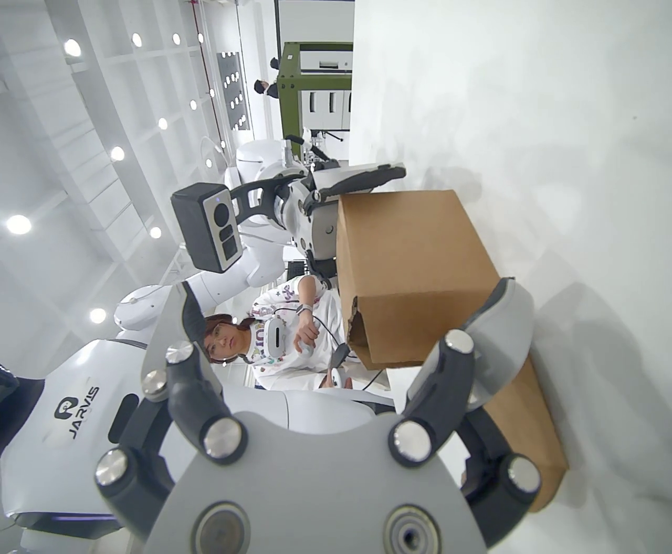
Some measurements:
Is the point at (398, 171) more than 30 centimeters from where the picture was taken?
No
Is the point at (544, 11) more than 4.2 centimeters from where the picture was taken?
Yes
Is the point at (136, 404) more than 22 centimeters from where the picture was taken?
Yes
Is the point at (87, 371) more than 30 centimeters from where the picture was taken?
Yes
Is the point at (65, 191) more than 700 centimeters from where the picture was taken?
No
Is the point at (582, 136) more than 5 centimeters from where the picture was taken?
Yes
